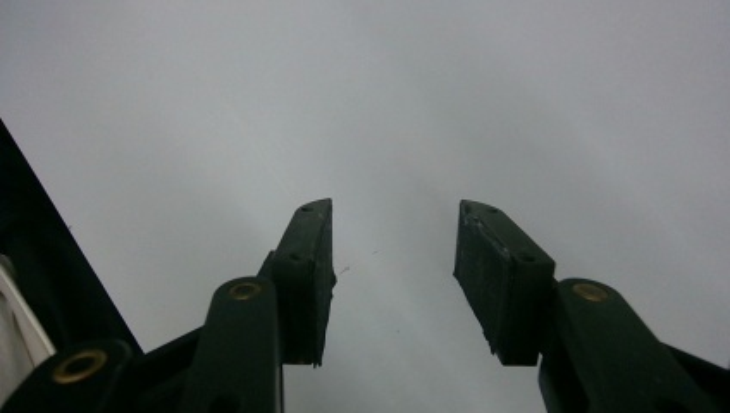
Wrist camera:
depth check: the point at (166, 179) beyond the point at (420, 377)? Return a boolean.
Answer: true
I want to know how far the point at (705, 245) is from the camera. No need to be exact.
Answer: 18 centimetres
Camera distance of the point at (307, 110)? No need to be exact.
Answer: 21 centimetres
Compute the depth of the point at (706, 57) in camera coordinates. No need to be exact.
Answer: 19 centimetres
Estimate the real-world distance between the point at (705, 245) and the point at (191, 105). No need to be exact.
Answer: 28 centimetres
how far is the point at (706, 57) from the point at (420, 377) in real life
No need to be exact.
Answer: 22 centimetres
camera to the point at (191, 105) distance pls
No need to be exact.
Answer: 22 centimetres
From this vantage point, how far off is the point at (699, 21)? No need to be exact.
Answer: 19 centimetres
